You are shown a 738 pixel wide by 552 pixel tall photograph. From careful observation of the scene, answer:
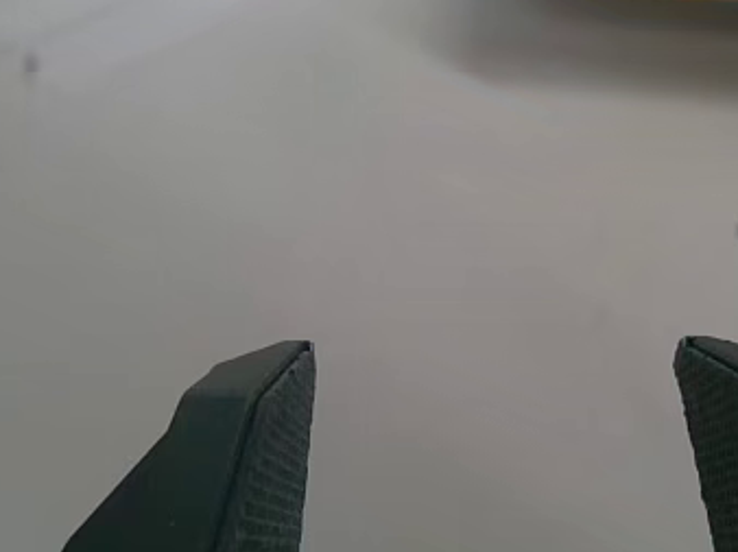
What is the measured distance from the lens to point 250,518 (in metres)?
0.07

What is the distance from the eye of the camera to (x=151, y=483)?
0.07 meters

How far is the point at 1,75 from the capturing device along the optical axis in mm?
241

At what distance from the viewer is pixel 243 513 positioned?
6.9 cm

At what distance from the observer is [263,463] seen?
7.6 cm

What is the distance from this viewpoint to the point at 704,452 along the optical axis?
0.09 metres

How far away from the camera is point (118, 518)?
2.65 inches

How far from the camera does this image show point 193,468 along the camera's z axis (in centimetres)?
7.1

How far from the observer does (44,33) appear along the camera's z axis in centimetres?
25.5
